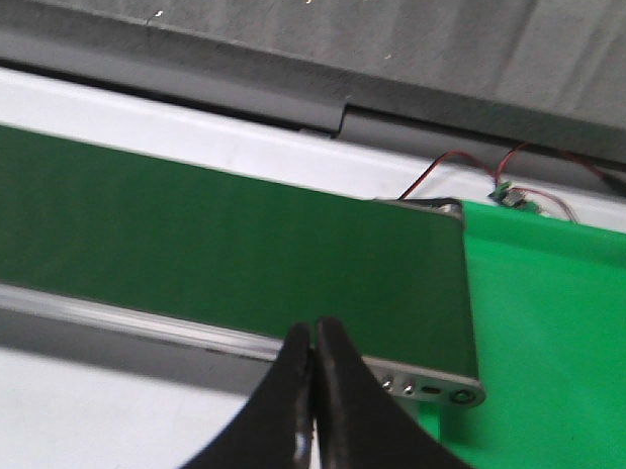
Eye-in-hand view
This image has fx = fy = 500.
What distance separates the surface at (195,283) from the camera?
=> Depth: 32cm.
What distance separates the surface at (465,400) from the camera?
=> Depth: 31cm.
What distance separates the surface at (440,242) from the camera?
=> Depth: 39cm.
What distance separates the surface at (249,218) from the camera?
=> Depth: 37cm.
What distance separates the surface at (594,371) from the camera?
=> Depth: 40cm.
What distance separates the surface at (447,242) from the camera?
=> Depth: 39cm.
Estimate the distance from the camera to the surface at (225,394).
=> The camera is 35cm from the surface at (225,394).
